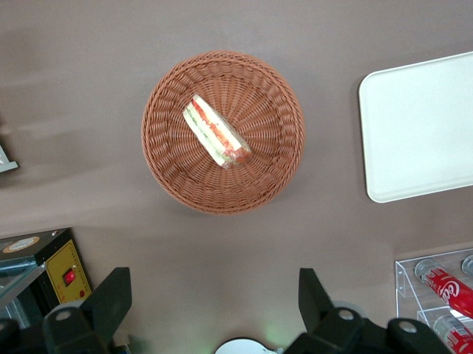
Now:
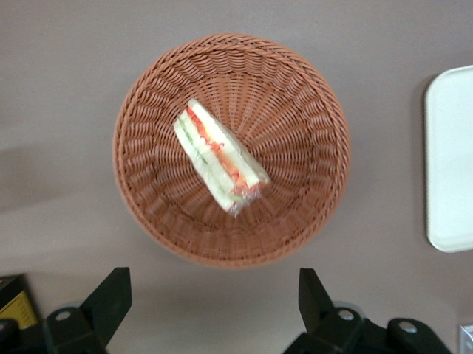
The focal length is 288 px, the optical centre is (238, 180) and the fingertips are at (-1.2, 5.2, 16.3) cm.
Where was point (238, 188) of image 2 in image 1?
[228, 151]
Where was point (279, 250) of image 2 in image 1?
[259, 200]
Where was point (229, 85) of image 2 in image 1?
[221, 84]
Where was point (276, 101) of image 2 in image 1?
[254, 95]
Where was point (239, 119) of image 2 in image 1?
[229, 108]
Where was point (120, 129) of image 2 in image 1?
[146, 116]
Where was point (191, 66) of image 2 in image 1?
[195, 72]
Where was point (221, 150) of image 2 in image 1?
[216, 128]
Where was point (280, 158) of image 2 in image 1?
[258, 135]
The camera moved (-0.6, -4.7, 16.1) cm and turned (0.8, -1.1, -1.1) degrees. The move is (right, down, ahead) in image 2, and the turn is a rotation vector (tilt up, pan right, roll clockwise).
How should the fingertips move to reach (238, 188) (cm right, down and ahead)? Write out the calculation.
Match in image 1: (228, 151)
Lens distortion: small
Without the rotation = (228, 151) rotated by (-0.8, 1.1, 1.1) degrees = (234, 155)
Parallax in y = 155 - 188 = -33 px
Pixels from centre = 155 - 180 = -25 px
Depth = (focal length * move down - pixels from centre * move ahead) / parallax = (288 * (-4.7) - (-25) * 16.1) / (-33) = (-1353.6 - (-402.5)) / (-33) = -951.1 / (-33) = 28.8 cm
Right of the camera = (x - centre x) * depth / focal length = (238 - 238) * 28.8 / 288 = 0.0 cm
Down from the camera = (y - centre y) * depth / focal length = (188 - 180) * 28.8 / 288 = 0.8 cm
From the fingertips = (right, down, depth) - fingertips = (0.0, 0.8, 28.8) - (-1.2, 5.2, 16.3) = (1.2, -4.4, 12.5) cm
Between the fingers? no
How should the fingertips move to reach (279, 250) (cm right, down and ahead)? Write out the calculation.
Match in image 1: (259, 200)
Lens distortion: small
Without the rotation = (259, 200) rotated by (-0.8, 1.1, 1.1) degrees = (264, 205)
Parallax in y = 205 - 250 = -45 px
Pixels from centre = 205 - 180 = 25 px
Depth = (focal length * move down - pixels from centre * move ahead) / parallax = (288 * (-4.7) - 25 * 16.1) / (-45) = (-1353.6 - 402.5) / (-45) = -1756.1 / (-45) = 39.0 cm
Right of the camera = (x - centre x) * depth / focal length = (279 - 238) * 39.0 / 288 = 5.6 cm
Down from the camera = (y - centre y) * depth / focal length = (250 - 180) * 39.0 / 288 = 9.5 cm
From the fingertips = (right, down, depth) - fingertips = (5.6, 9.5, 39.0) - (-1.2, 5.2, 16.3) = (6.8, 4.3, 22.7) cm
Between the fingers? no
